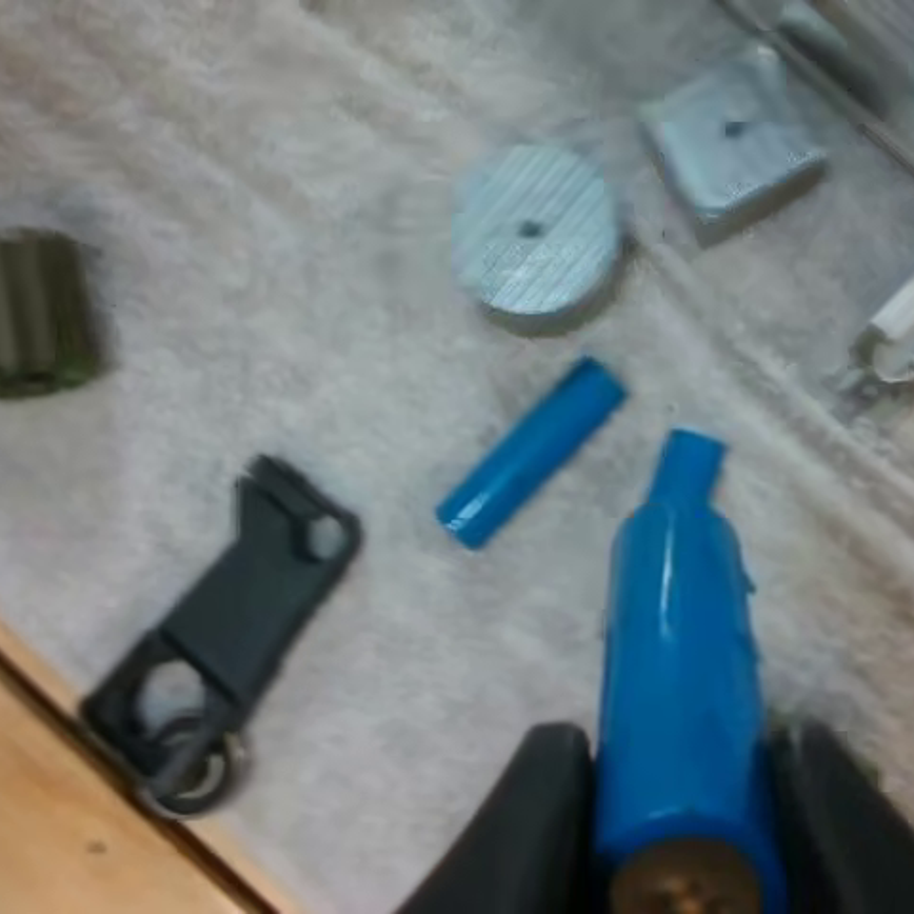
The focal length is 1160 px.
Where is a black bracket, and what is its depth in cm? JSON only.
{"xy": [233, 627], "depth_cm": 33.5}
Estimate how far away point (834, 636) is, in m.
0.337
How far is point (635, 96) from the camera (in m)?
0.359
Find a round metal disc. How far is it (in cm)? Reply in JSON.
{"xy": [537, 219], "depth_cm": 32.8}
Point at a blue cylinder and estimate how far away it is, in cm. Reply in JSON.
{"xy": [682, 772], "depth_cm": 9.4}
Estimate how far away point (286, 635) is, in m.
0.337
